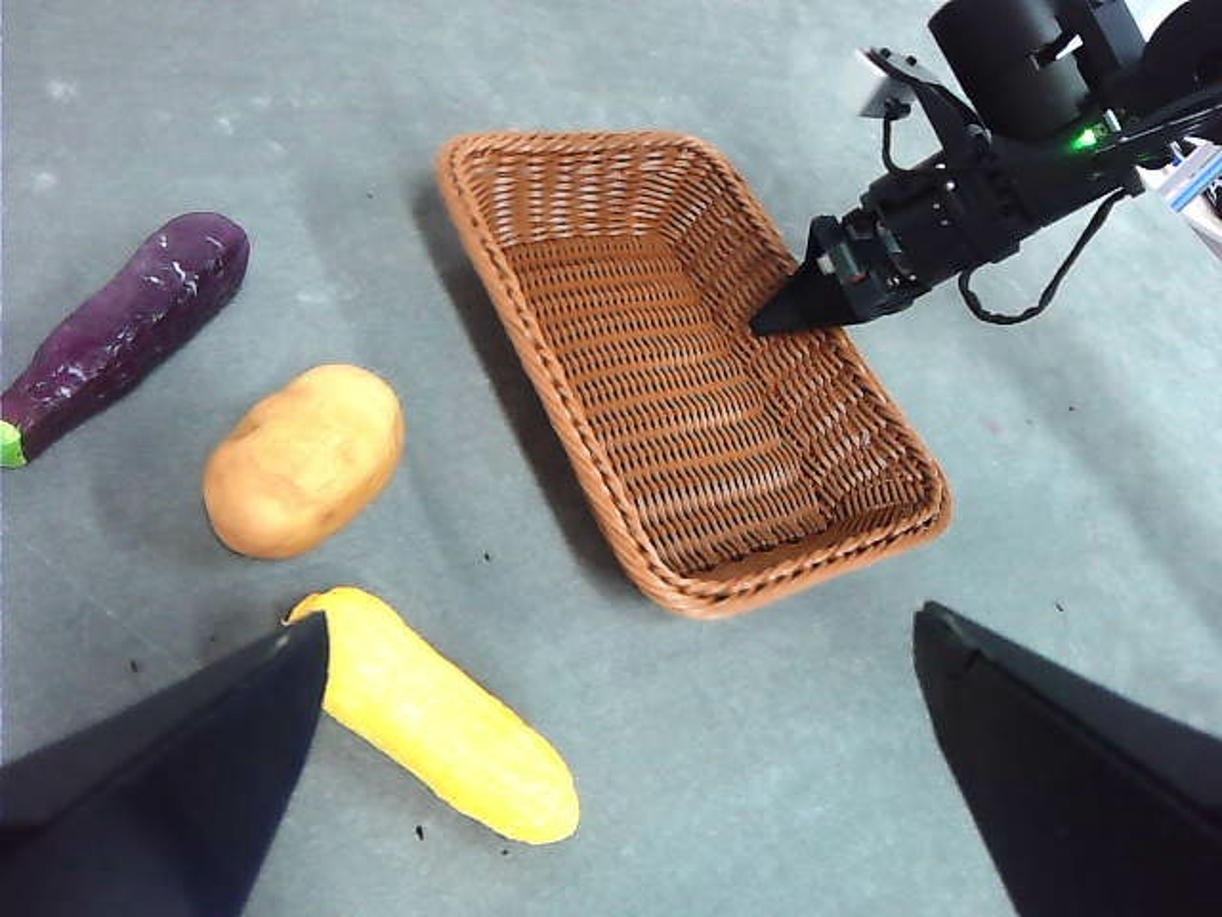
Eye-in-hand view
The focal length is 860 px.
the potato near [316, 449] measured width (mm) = 59
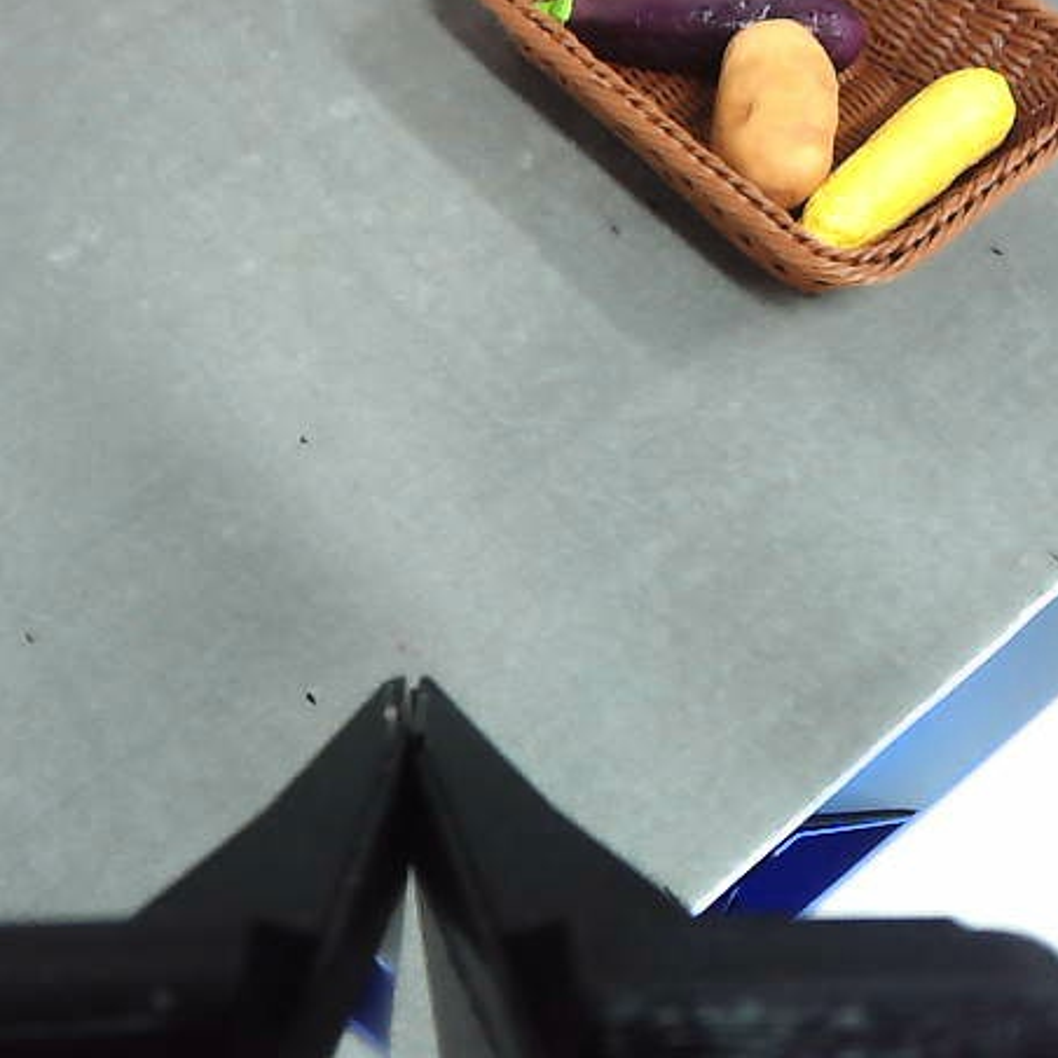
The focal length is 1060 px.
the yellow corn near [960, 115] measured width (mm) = 38
